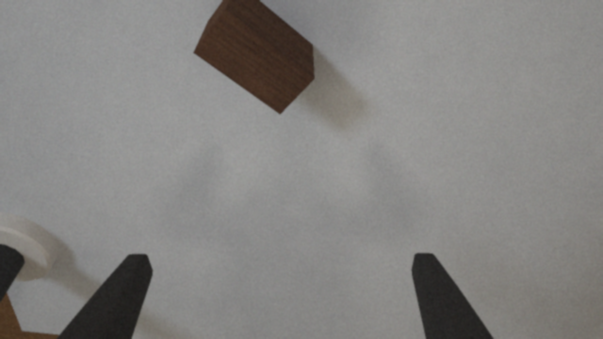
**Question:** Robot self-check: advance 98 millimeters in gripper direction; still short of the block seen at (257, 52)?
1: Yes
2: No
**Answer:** 1

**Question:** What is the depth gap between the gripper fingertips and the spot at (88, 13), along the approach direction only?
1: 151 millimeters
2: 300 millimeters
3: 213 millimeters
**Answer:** 3

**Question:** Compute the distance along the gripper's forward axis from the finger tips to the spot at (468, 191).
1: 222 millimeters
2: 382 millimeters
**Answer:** 1

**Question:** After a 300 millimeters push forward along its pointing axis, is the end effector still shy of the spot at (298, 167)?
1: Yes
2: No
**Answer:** 2

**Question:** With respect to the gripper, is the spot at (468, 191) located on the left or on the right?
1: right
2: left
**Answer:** 1

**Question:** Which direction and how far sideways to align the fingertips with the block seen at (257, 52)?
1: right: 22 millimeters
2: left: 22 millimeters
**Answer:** 2

